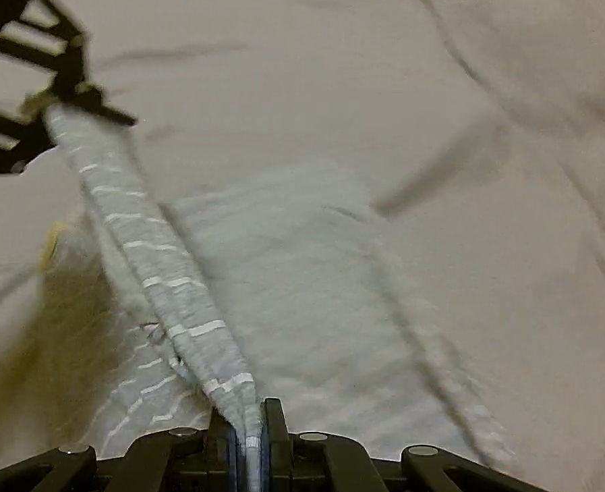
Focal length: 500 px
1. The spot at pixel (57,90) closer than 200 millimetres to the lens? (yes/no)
No
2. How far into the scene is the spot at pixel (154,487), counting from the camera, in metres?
Depth: 0.071 metres.
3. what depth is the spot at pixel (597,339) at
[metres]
Somewhere near 0.296 metres.
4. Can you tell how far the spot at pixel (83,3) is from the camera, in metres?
Looks like 0.520 metres.
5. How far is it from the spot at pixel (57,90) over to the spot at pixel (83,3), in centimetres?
They're about 37.4 centimetres apart.
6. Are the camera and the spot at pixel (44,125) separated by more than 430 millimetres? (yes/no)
No
